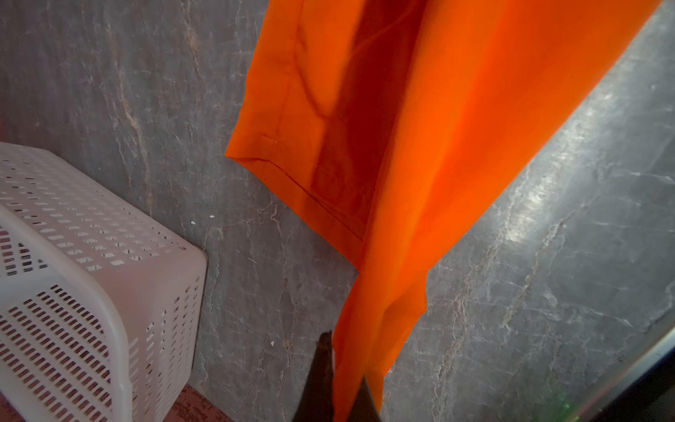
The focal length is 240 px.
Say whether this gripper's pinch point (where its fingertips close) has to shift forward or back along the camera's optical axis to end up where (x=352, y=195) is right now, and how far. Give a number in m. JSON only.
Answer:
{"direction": "forward", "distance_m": 0.081}

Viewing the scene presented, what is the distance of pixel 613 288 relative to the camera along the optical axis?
0.446 feet

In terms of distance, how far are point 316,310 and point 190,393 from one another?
269mm

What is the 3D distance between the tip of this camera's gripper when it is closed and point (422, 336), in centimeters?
12.3

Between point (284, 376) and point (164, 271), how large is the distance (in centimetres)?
16.0

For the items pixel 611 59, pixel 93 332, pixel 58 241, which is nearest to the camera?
pixel 611 59

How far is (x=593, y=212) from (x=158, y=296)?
0.290 m

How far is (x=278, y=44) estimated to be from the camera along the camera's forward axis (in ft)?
0.541

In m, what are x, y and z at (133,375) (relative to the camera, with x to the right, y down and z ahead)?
(-0.147, 0.113, 0.172)

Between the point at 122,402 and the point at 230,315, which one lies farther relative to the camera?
the point at 230,315

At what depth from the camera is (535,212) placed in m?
0.140

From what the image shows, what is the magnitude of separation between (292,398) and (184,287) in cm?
16.2

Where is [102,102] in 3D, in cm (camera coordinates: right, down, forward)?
(-25.0, -10.8, 25.4)

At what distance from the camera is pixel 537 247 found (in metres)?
0.144

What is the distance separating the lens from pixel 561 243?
0.457ft

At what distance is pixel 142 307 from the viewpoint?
0.545 ft

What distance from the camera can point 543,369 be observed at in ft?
0.524

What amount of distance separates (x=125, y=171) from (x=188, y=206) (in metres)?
0.097

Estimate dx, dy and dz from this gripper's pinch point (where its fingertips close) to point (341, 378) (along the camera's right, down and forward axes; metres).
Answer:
(0.003, -0.004, -0.024)

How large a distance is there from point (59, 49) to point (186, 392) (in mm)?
421

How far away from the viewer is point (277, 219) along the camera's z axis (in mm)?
208

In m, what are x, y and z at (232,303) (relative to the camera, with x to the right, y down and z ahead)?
(-0.111, 0.095, 0.257)

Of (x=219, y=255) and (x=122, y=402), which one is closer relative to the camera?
(x=122, y=402)

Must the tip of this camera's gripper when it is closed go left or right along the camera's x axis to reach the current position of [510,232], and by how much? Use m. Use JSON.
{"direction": "right", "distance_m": 0.110}

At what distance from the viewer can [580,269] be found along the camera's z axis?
139 mm

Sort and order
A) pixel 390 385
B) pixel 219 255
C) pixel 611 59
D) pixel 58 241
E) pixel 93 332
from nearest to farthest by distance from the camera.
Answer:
pixel 611 59 < pixel 58 241 < pixel 390 385 < pixel 219 255 < pixel 93 332

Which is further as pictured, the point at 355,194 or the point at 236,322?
the point at 236,322
